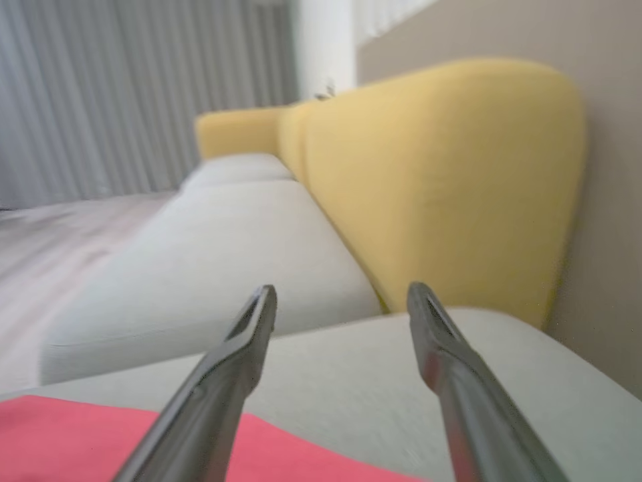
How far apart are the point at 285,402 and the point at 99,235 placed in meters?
2.266

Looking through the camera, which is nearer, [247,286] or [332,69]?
[247,286]

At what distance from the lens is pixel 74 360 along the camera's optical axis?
492 millimetres

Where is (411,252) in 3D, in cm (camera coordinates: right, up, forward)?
(15.1, -2.0, 54.5)

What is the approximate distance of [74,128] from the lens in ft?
9.924

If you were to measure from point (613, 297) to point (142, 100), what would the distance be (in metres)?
3.542

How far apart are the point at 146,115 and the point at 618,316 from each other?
11.620ft

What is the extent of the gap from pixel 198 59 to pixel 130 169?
3.825ft

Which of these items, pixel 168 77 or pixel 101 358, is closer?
pixel 101 358

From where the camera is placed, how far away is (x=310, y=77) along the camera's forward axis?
8.629 ft

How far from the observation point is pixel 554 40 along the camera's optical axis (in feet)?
1.873

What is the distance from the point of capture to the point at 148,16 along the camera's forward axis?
9.513 ft

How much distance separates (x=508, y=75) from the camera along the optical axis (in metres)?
0.466

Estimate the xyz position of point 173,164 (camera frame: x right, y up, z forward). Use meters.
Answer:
(-1.397, 0.721, 3.272)

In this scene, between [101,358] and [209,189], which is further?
[209,189]

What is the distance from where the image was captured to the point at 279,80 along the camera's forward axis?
3.241m

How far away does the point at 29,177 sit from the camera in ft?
10.001

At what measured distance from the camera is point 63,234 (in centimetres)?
220.5

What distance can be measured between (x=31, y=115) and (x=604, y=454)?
399.7cm

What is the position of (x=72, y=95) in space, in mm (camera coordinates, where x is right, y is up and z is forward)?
(-2113, 1236, 2952)

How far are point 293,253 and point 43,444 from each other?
0.489m

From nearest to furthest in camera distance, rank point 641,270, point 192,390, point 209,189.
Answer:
point 192,390, point 641,270, point 209,189

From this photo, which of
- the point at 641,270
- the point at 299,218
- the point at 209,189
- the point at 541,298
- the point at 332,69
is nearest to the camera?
the point at 641,270
